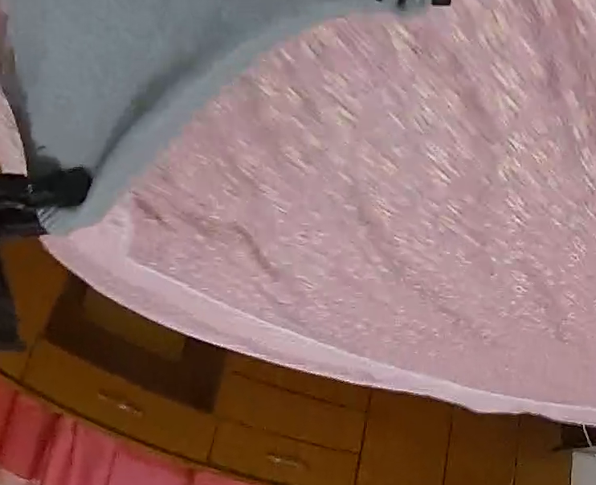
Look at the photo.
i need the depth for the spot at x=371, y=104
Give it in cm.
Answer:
Around 21.4cm
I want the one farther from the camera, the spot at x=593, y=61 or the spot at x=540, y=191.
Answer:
The spot at x=540, y=191
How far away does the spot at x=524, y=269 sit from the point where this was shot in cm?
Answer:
Around 31.2cm
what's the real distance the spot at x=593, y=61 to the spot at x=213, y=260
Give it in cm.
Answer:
Around 33.4cm
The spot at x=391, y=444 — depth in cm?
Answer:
Around 164.0cm
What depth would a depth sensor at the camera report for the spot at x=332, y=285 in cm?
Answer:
Around 40.4cm
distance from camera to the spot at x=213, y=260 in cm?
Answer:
Around 42.4cm
